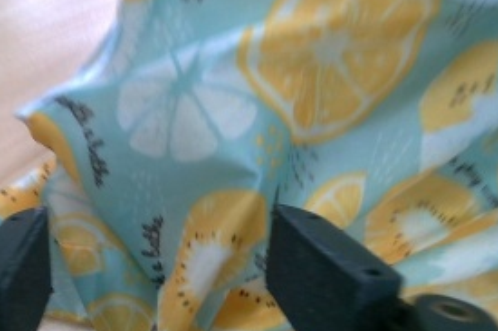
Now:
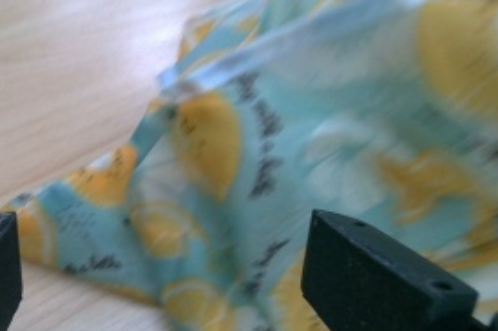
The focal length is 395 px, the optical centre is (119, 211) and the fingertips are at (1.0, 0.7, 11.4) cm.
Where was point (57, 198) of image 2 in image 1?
out of view
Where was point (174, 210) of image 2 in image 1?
[86, 221]
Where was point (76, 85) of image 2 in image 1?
[8, 95]
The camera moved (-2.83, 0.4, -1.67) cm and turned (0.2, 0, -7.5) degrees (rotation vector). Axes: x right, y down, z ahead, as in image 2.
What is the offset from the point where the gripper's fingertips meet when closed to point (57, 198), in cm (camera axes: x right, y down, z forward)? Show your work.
In image 1: out of view, so can't triangulate
Estimated depth ≈ 16.0 cm
Right of the camera = (x - centre x) × depth / focal length = (57 - 119) × 16.0 / 395 = -2.5 cm
Down from the camera = (y - centre y) × depth / focal length = (198 - 211) × 16.0 / 395 = -0.5 cm
Offset = (right, down, depth) - fingertips = (-2.5, -0.5, 16.0) - (1.0, 0.7, 11.4) = (-3.5, -1.2, 4.6) cm
Between the fingers? no
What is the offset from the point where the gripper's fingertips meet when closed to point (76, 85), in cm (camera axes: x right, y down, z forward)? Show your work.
In image 1: (8, 95)
Lens distortion: small
With the camera's turn undone = (8, 95) rotated by (-0.2, 0, 7.5) degrees = (24, 83)
Shift in x = 24 - 76 = -52 px
Pixels from centre = 24 - 119 = -95 px
Depth = (focal length × move right - pixels from centre × move ahead) / shift = (395 × (-2.83) - (-95) × (-1.67)) / (-52) = (-1117.85 - 158.65) / (-52) = -1276.5 / (-52) = 24.5 cm
Right of the camera = (x - centre x) × depth / focal length = (76 - 119) × 24.5 / 395 = -2.7 cm
Down from the camera = (y - centre y) × depth / focal length = (85 - 211) × 24.5 / 395 = -7.8 cm
Offset = (right, down, depth) - fingertips = (-2.7, -7.8, 24.5) - (1.0, 0.7, 11.4) = (-3.7, -8.5, 13.1) cm
Between the fingers? no
